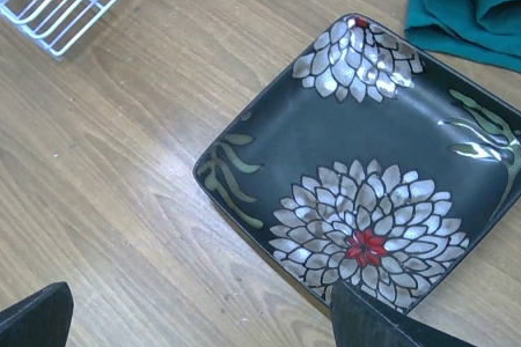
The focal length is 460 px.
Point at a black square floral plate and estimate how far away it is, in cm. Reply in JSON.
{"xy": [369, 167], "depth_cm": 34.7}
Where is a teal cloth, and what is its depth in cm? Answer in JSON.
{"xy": [504, 9], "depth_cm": 35.0}
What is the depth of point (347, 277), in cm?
32.3
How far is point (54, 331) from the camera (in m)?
0.14
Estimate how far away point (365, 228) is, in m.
0.33
